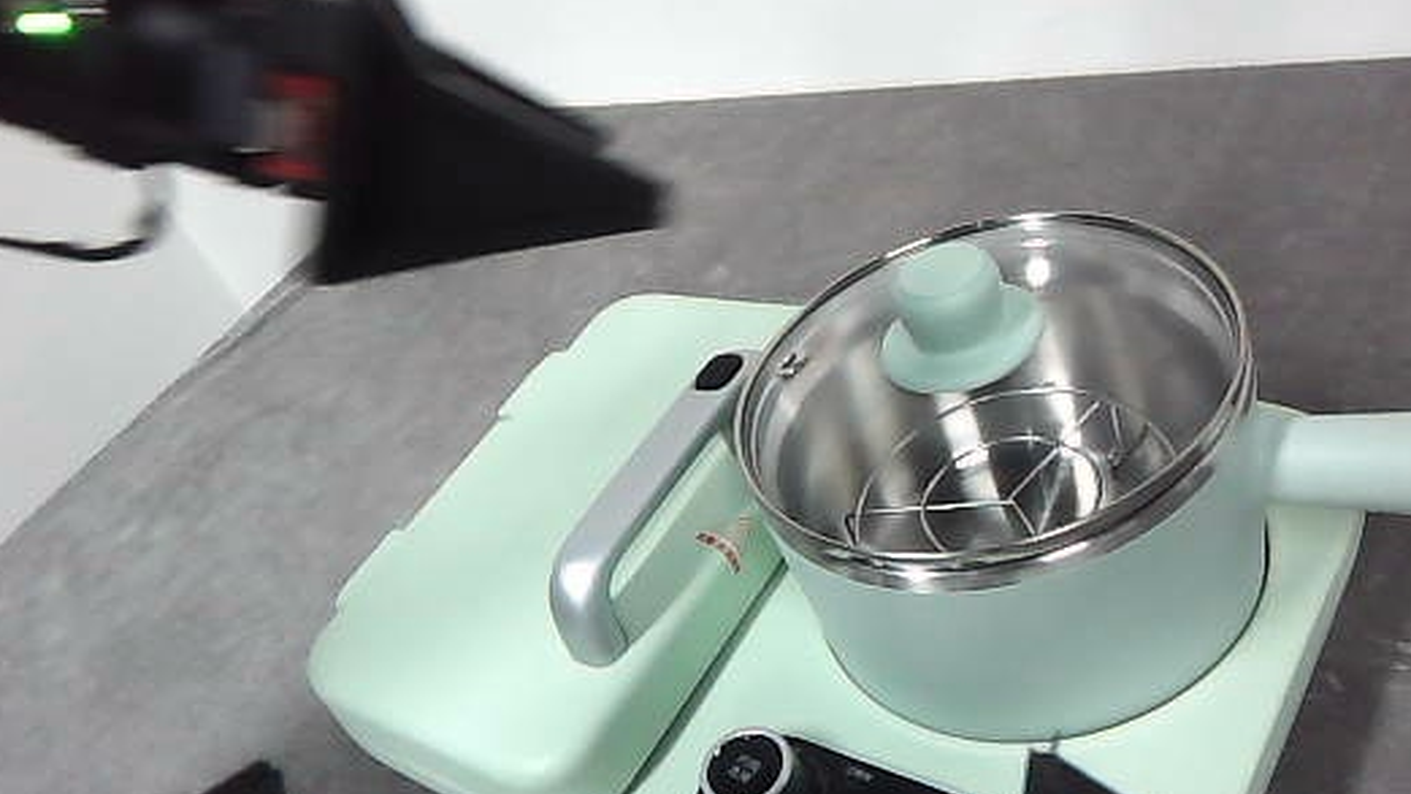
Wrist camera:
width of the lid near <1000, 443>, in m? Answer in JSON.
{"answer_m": 0.153}
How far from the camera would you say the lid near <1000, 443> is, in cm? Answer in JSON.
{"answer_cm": 42.6}
